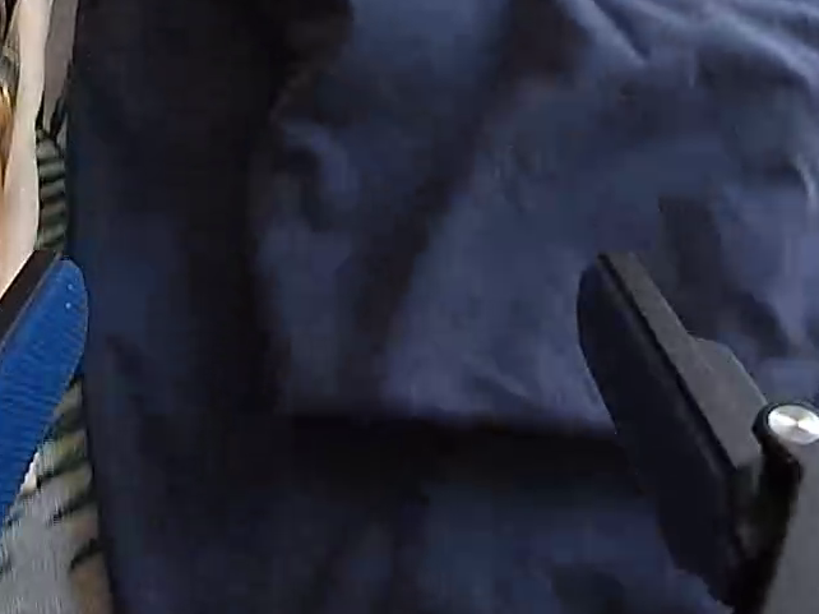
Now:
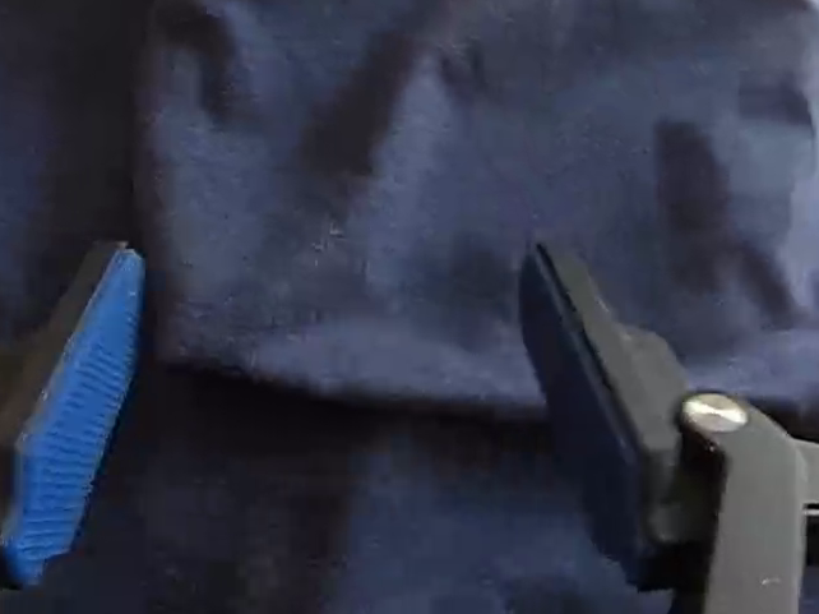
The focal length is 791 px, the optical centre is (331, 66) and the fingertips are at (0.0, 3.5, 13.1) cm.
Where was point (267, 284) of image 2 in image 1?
[358, 349]
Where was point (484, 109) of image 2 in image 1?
[527, 194]
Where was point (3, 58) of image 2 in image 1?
[135, 191]
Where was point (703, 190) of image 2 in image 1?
[705, 252]
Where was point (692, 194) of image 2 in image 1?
[694, 256]
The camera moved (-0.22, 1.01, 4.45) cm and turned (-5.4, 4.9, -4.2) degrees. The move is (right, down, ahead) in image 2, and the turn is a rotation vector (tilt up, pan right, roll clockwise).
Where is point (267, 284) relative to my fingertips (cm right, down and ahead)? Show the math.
Same point in image 1: (358, 349)
Lens distortion: too large to triangulate
Estimated depth ≈ 11.7 cm
Right of the camera = (x - centre x) · depth / focal length = (267 - 331) · 11.7 / 791 = -0.9 cm
Down from the camera = (y - centre y) · depth / focal length = (284 - 66) · 11.7 / 791 = 3.2 cm
Offset = (right, down, depth) - fingertips = (-0.9, 3.2, 11.7) - (0.0, 3.5, 13.1) = (-0.9, -0.3, -1.4) cm
Between the fingers? yes
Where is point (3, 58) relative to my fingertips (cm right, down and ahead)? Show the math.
Same point in image 1: (135, 191)
Lens distortion: too large to triangulate
Estimated depth ≈ 14.1 cm
Right of the camera ≈ -6.2 cm
Down from the camera ≈ -0.2 cm
Offset = (right, down, depth) - fingertips = (-6.2, -0.2, 14.1) - (0.0, 3.5, 13.1) = (-6.2, -3.7, 1.0) cm
Between the fingers? no
